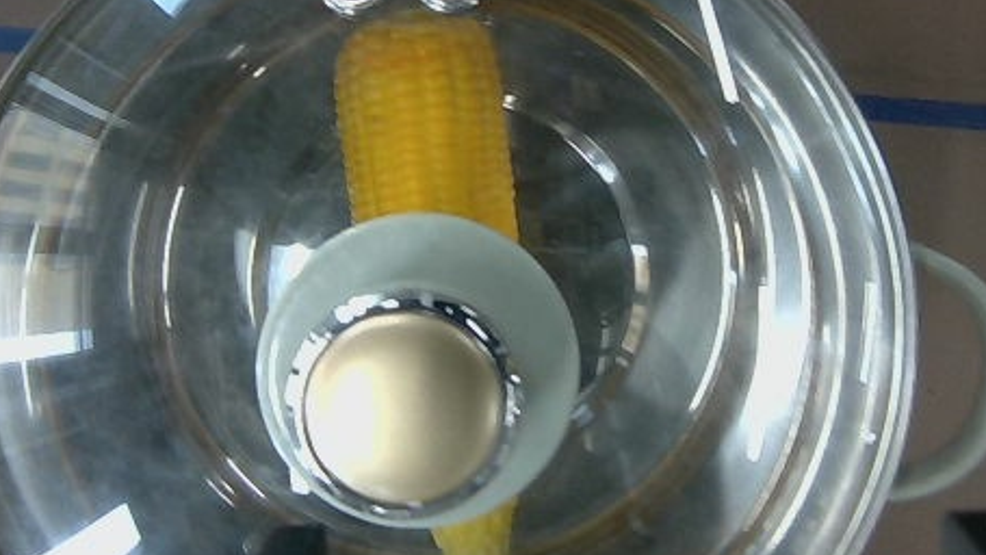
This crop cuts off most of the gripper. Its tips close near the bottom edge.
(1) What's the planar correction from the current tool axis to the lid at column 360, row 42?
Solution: left by 6.7 centimetres; up by 8.2 centimetres
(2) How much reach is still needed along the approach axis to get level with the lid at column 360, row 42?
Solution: 13.4 centimetres
